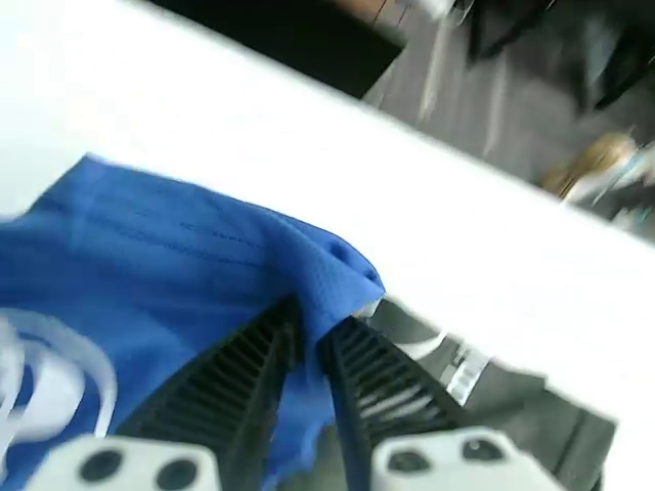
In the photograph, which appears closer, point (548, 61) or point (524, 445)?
point (524, 445)

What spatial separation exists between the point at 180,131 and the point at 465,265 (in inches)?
8.57

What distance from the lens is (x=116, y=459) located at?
0.241 feet

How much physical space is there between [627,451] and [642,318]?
109 millimetres

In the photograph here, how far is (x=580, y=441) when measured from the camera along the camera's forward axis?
31.6 cm

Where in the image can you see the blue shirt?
[173,266]

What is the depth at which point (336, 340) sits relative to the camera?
0.367ft

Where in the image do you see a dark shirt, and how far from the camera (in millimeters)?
[490, 408], 303 millimeters

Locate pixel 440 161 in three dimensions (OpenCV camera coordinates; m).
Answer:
(0.093, -0.062, 0.363)

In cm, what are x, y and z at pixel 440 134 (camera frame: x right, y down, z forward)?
(37.1, -33.0, 145.9)

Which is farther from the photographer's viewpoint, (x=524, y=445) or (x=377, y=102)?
(x=377, y=102)

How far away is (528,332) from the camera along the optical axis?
342 mm

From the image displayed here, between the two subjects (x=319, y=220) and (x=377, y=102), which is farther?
(x=377, y=102)

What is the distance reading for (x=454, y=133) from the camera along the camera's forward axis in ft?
4.846

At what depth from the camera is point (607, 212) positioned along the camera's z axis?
150.6cm

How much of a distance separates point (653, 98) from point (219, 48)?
2.100 meters

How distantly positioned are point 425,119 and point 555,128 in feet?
1.680

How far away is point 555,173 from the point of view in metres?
1.509

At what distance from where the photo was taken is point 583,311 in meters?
0.366
